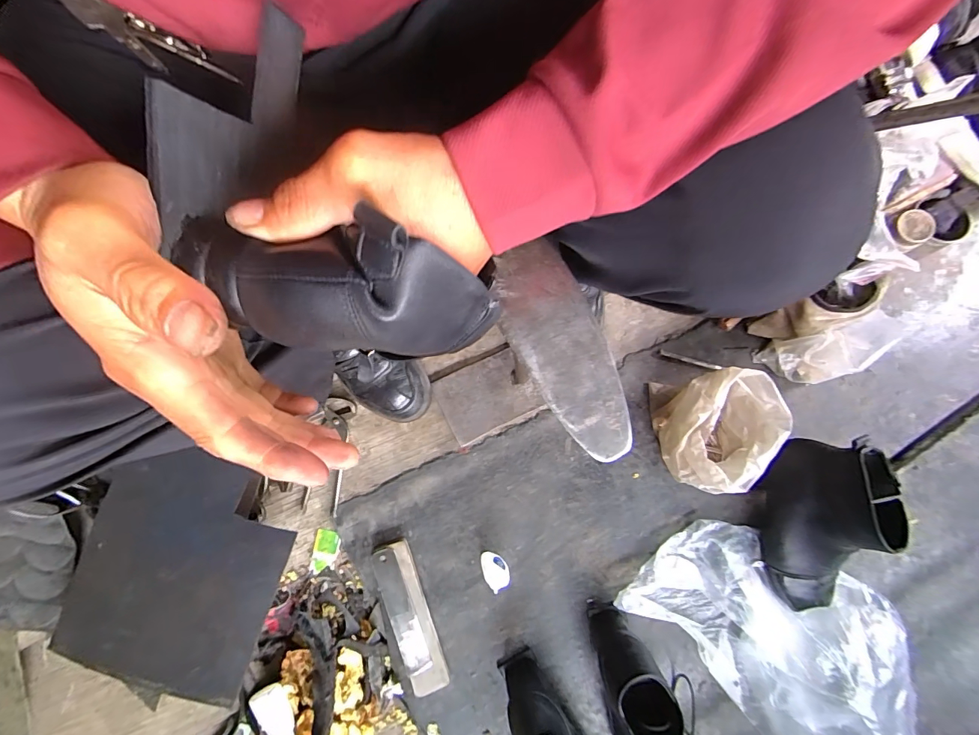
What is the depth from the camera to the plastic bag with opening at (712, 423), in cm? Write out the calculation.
Edge pixels: (652, 423), (793, 423)
Actual size across the line of sight ≈ 18.1 cm
Size in pixels = 793 − 652 = 141 px
Focal length ≈ 420 px
Depth = focal length × actual size ÷ size in pixels = 420 × 18.1 ÷ 141 = 53.9 cm
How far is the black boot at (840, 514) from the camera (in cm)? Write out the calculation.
Edge pixels: (807, 438), (807, 609)
Actual size across the line of sight ≈ 20.5 cm
Size in pixels = 609 − 438 = 171 px
Depth = focal length × actual size ÷ size in pixels = 420 × 20.5 ÷ 171 = 50.4 cm
